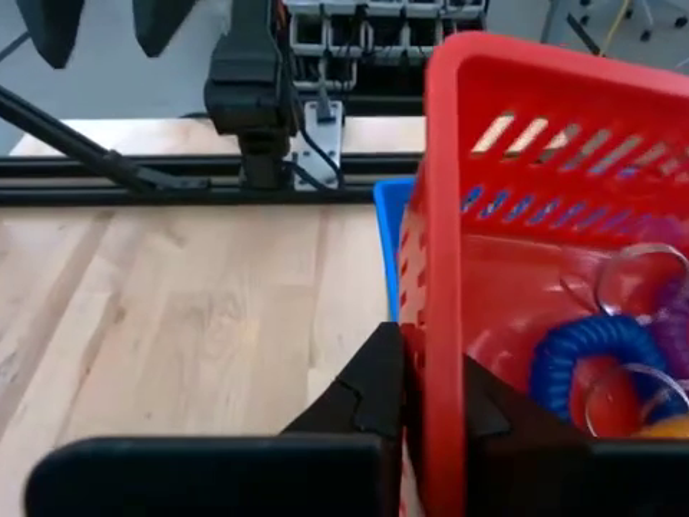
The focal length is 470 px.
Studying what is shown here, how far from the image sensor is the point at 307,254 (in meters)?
0.489

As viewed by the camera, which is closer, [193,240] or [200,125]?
[193,240]

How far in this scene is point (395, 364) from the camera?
0.265 ft

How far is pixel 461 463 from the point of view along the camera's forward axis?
0.064m

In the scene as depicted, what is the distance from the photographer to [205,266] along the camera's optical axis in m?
0.481

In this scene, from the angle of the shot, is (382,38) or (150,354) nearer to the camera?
(150,354)

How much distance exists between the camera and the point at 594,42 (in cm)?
276.9

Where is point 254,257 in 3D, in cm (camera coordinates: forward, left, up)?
(48.7, 9.3, 0.1)

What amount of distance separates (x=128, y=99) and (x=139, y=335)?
224.3 cm

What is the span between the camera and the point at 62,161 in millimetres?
575

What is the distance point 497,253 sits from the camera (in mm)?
130

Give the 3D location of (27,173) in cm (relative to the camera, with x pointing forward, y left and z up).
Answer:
(56.7, 38.3, 10.3)

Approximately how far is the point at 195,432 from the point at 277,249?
0.202 m

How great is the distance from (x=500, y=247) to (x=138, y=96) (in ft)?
8.425

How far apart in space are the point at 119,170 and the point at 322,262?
24.7cm

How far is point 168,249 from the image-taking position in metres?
0.498

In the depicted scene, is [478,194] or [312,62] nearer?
[478,194]

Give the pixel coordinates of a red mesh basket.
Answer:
(612, 187)
